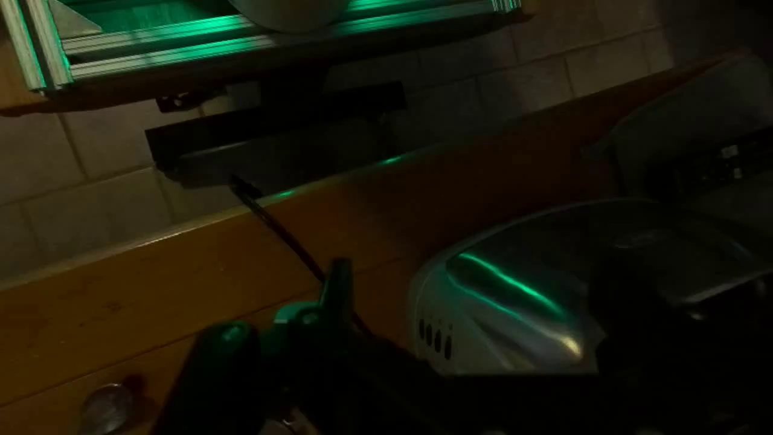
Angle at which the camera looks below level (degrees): 76
